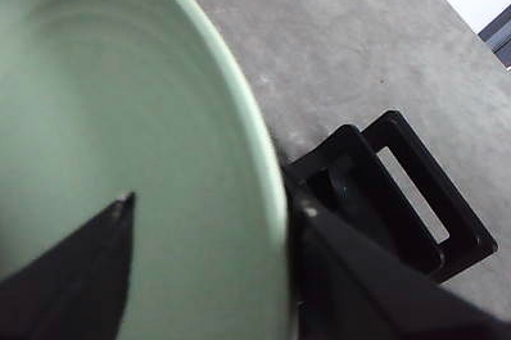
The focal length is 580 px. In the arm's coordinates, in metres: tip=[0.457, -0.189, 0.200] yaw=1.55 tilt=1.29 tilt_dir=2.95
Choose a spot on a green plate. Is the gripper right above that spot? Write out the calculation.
Green plate: pixel (66, 81)
Going straight down, the gripper lands at: (135, 304)
Error right in the picture ≈ -0.035 m
Error up in the picture ≈ 0.071 m
Picture right, in the arm's axes = (cos(yaw), sin(yaw)) = (cos(1.55), sin(1.55)) = (0.021, 1.000)
Picture up, in the arm's axes = (-sin(yaw), cos(yaw)) = (-1.000, 0.021)
Move = error right × picture right + error up × picture up = -0.035 × (0.021, 1.000) + 0.071 × (-1.000, 0.021) = (-0.072, -0.034) m
New position = tip + move = (0.457, -0.189) + (-0.072, -0.034) = (0.385, -0.223) m
Length of the move = √((-0.072)² + (-0.034)²) = 0.080 m
Lined up (within 0.02 m)? 0.080 ≥ 0.02, so no
